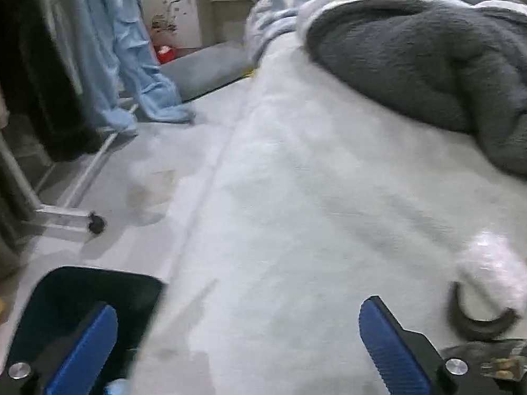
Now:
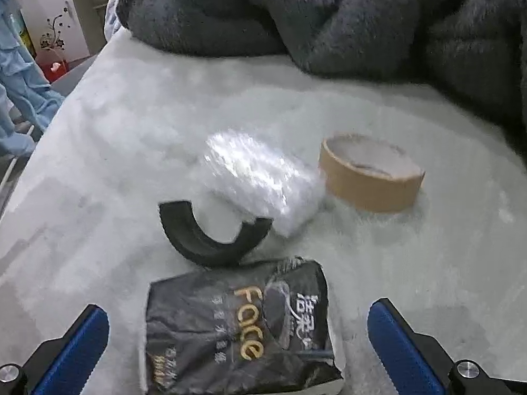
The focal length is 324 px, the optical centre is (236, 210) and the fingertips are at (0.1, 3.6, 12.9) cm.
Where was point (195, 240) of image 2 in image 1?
[466, 317]
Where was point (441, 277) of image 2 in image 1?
out of view
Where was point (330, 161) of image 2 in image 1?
out of view
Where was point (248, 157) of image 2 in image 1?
[504, 261]
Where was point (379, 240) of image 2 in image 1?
out of view
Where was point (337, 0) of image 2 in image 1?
out of view
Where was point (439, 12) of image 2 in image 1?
out of view
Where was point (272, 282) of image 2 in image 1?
[514, 356]
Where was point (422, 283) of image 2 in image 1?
out of view
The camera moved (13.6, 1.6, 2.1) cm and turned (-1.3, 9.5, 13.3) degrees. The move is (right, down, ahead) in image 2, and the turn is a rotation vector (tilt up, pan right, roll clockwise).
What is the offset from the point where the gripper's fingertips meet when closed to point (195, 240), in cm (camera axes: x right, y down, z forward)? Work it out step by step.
Match in image 1: (466, 317)
Lens distortion: too large to triangulate
Depth by eye ≈ 14.4 cm
Right of the camera = (x − centre x) × depth ÷ focal length = (195 − 236) × 14.4 ÷ 324 = -1.8 cm
Down from the camera = (y − centre y) × depth ÷ focal length = (240 − 210) × 14.4 ÷ 324 = 1.3 cm
Offset = (right, down, depth) − fingertips = (-1.8, 1.3, 14.4) − (0.1, 3.6, 12.9) = (-1.9, -2.3, 1.5) cm
If I closed now, would that point be between the fingertips? no
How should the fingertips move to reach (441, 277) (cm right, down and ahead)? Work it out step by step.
Match in image 1: out of view, so can't triangulate
Depth by eye ≈ 12.8 cm
Right of the camera ≈ 9.6 cm
Down from the camera ≈ 3.2 cm
Offset = (right, down, depth) − fingertips = (9.6, 3.2, 12.8) − (0.1, 3.6, 12.9) = (9.5, -0.4, -0.1) cm
If I closed now, would that point be between the fingertips? no
